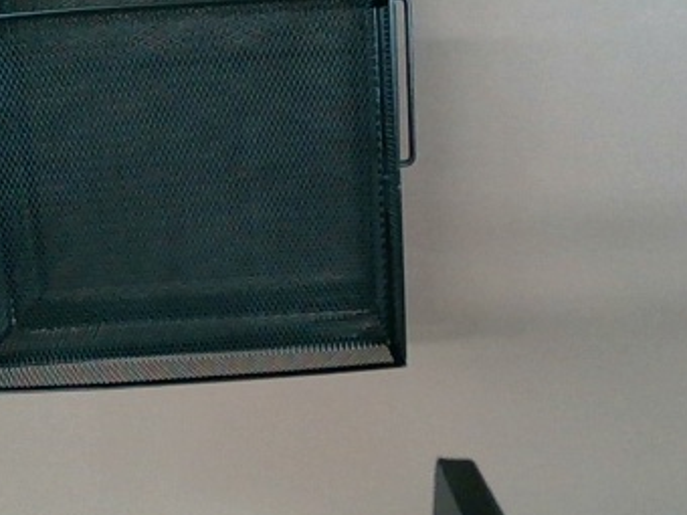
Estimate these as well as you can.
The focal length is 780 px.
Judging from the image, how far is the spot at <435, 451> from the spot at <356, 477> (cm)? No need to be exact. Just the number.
6

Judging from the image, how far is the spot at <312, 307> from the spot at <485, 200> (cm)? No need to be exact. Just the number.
15

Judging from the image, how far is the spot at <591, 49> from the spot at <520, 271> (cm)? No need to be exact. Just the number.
16

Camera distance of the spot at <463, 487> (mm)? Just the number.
140

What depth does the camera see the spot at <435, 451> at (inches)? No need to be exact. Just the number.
24

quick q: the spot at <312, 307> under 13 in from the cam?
no

